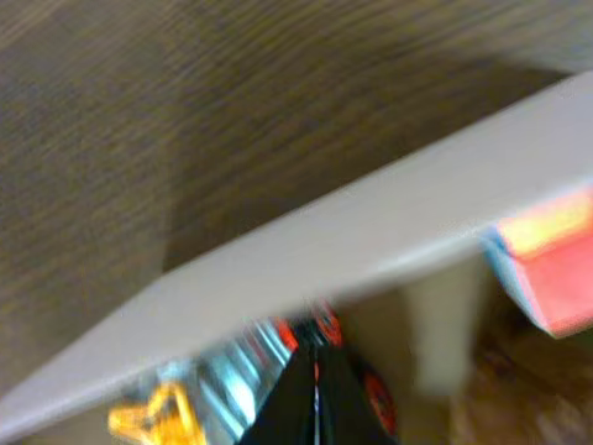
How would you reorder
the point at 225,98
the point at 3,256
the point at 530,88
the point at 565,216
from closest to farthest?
the point at 565,216, the point at 530,88, the point at 225,98, the point at 3,256

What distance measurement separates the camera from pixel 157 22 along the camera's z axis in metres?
0.157

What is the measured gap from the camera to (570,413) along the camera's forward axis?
103 millimetres

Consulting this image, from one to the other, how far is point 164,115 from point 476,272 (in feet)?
0.459

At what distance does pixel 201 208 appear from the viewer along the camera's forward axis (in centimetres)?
17.3

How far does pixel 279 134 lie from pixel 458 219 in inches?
4.28

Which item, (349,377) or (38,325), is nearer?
(349,377)

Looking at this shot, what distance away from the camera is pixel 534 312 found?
0.345 ft

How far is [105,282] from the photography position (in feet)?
0.630

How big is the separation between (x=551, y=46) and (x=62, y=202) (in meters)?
0.207

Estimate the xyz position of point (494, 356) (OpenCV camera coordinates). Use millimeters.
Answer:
(70, 47, 136)

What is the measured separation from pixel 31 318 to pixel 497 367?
213 mm

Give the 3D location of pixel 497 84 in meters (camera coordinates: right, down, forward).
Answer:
(0.072, -0.050, 0.139)

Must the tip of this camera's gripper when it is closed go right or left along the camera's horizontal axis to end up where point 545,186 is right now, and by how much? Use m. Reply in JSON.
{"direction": "right", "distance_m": 0.032}

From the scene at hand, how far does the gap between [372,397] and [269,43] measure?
0.486ft

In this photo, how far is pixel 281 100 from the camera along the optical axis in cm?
15.5

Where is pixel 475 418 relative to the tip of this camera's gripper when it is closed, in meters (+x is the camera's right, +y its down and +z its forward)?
(0.053, 0.030, 0.031)

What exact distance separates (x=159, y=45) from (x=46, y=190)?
0.085 m

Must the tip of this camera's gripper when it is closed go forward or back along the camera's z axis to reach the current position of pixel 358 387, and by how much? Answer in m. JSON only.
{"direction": "back", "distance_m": 0.025}

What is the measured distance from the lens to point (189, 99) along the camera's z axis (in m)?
0.162

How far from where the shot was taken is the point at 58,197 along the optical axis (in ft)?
0.606

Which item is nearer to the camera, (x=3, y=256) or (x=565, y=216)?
(x=565, y=216)

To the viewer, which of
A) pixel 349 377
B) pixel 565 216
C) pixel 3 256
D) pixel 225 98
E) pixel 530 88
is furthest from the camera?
pixel 3 256

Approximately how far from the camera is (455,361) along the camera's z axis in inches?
6.51

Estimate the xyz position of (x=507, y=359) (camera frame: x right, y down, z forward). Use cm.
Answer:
(7.1, 4.6, 13.0)

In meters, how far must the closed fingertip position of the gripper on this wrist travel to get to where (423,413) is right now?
0.109

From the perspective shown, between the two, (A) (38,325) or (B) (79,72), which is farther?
(A) (38,325)
